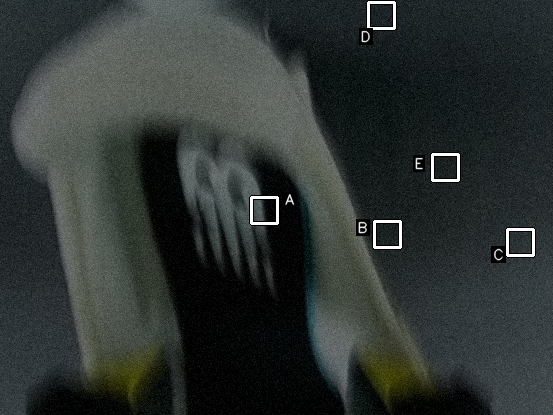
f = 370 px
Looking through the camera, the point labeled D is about 15.2 cm away.
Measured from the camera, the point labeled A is 12.7 cm away.
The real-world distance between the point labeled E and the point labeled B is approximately 4.6 cm.
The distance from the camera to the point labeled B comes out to 18.2 cm.
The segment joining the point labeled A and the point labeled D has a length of 10.8 cm.
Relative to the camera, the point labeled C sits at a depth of 19.4 cm.
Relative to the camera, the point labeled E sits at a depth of 17.6 cm.
